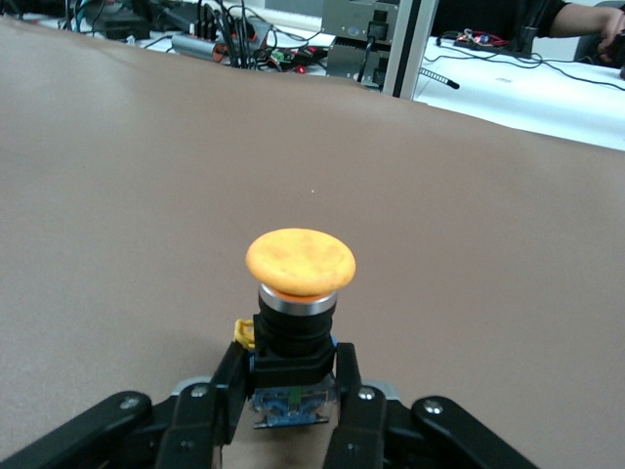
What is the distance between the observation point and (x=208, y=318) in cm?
21.1

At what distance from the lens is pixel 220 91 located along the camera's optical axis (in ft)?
1.67

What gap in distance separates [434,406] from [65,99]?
513mm

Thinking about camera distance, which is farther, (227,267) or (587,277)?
(587,277)

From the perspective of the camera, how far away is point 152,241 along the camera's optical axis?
0.26 meters

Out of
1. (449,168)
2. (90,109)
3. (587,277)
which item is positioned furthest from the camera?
(90,109)

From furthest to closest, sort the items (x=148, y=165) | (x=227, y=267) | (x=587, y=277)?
(x=148, y=165)
(x=587, y=277)
(x=227, y=267)

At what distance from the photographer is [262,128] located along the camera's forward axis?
1.387 feet

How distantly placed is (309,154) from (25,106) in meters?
0.32

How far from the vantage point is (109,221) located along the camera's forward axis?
10.63 inches

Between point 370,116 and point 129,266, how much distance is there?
351mm

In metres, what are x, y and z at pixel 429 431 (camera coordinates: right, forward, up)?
(0.031, 0.103, -0.053)

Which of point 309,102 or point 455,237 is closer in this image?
point 455,237

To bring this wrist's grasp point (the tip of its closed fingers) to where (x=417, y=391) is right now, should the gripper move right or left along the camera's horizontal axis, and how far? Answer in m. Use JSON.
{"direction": "right", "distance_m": 0.061}

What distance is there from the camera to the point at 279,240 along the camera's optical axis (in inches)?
5.39

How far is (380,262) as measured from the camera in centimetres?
26.1

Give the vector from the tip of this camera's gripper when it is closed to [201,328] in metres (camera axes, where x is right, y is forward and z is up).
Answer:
(-0.051, 0.040, 0.013)

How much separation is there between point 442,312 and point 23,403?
21.7 cm

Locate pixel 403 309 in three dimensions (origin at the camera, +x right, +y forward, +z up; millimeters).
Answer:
(53, 228, -43)

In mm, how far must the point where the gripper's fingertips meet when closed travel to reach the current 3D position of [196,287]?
94

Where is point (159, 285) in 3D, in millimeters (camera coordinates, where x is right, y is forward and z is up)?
(-93, 226, -28)

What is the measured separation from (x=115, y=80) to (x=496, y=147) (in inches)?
19.58

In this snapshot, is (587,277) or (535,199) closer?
(587,277)

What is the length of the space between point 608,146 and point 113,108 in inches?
24.28

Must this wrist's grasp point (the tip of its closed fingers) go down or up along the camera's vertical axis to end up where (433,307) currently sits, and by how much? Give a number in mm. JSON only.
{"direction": "up", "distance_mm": 20}

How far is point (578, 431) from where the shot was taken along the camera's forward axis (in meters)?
0.18

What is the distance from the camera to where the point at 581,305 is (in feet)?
0.80
